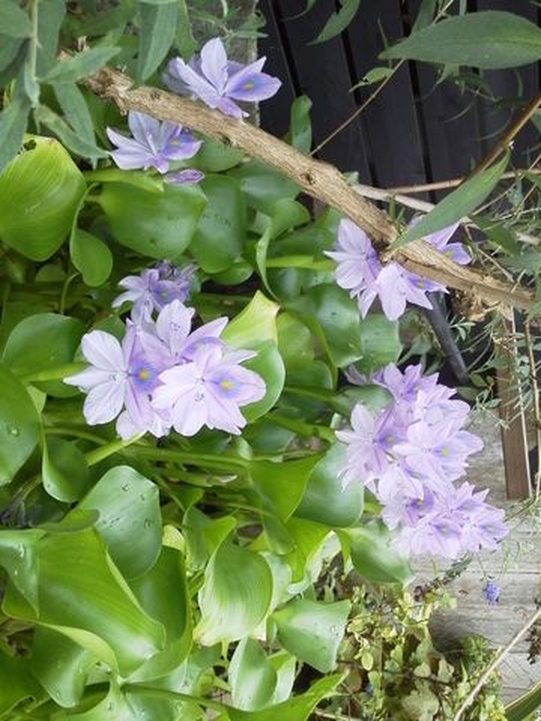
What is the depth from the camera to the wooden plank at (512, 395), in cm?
149.0
